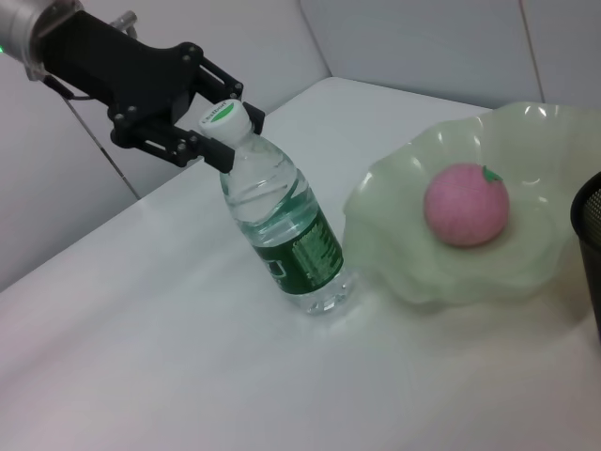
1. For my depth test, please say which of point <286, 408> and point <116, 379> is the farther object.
Point <116, 379>.
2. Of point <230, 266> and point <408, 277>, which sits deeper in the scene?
Point <230, 266> sits farther back.
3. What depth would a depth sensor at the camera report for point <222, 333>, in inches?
Close to 19.7 in.
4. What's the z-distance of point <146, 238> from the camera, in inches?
Maybe 28.0 in.
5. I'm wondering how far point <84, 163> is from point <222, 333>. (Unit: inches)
Around 16.5 in, point to point.
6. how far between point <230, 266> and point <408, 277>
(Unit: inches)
approx 8.9 in
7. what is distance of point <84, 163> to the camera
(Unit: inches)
It's roughly 31.4 in from the lens.
